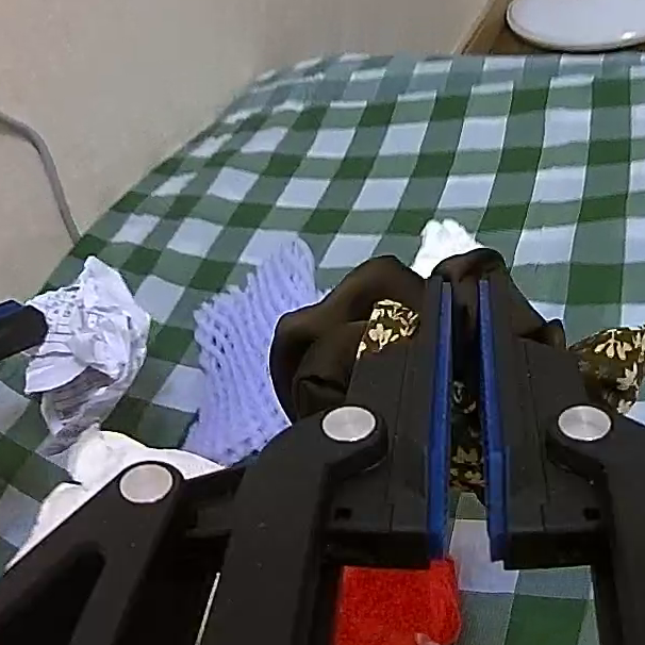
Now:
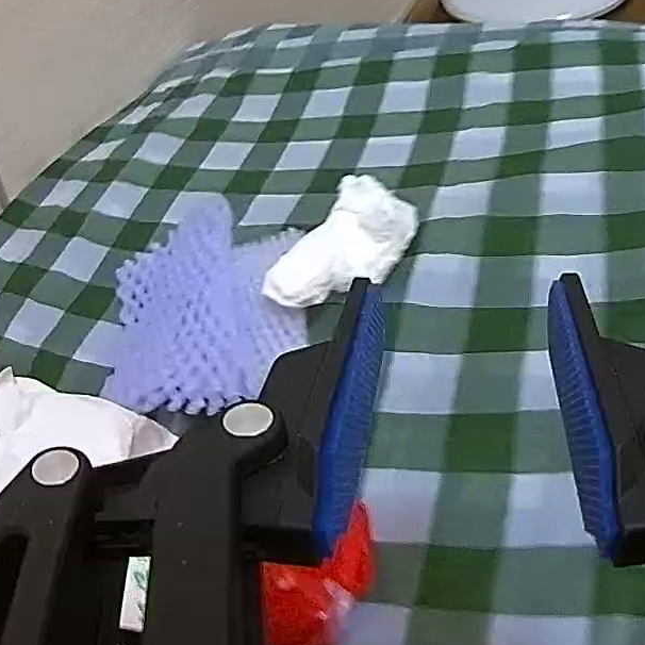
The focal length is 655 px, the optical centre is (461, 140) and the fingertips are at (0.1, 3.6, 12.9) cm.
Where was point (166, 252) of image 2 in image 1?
[246, 295]
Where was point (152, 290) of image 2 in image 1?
[233, 334]
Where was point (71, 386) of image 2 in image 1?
[154, 433]
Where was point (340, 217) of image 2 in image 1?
[423, 264]
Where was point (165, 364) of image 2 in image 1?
[251, 412]
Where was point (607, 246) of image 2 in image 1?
out of view
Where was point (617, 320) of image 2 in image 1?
out of view
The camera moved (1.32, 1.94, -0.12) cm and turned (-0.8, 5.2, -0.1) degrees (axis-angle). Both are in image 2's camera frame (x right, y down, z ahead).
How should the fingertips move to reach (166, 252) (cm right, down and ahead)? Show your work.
Match in image 1: (246, 295)
Lens distortion: noticeable, but triangulation still works here
With the camera's turn undone = (246, 295) rotated by (0.8, -5.2, 0.1) degrees = (178, 290)
Shift in y = 290 - 252 = 38 px
Pixels from centre = 290 - 140 = 150 px
Depth = (focal length * move down - pixels from centre * move ahead) / shift = (655 * 1.94 - 150 * (-0.12)) / 38 = (1270.7 - (-18)) / 38 = 1288.7 / 38 = 33.9 cm
Right of the camera ~ -16.7 cm
Down from the camera ~ 6.3 cm
Offset = (right, down, depth) - fingertips = (-16.7, 6.3, 33.9) - (0.1, 3.6, 12.9) = (-16.8, 2.7, 21.0) cm
Is that point where the fingertips would close? no
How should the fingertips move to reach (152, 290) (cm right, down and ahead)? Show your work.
Match in image 1: (233, 334)
Lens distortion: noticeable, but triangulation still works here
With the camera's turn undone = (233, 334) rotated by (0.8, -5.2, 0.1) degrees = (165, 331)
Shift in y = 331 - 290 = 41 px
Pixels from centre = 331 - 140 = 191 px
Depth = (focal length * move down - pixels from centre * move ahead) / shift = (655 * 1.94 - 191 * (-0.12)) / 41 = (1270.7 - (-22.92)) / 41 = 1293.62 / 41 = 31.6 cm
Right of the camera ~ -16.6 cm
Down from the camera ~ 8.0 cm
Offset = (right, down, depth) - fingertips = (-16.6, 8.0, 31.6) - (0.1, 3.6, 12.9) = (-16.7, 4.4, 18.7) cm
Is that point where the fingertips would close? no
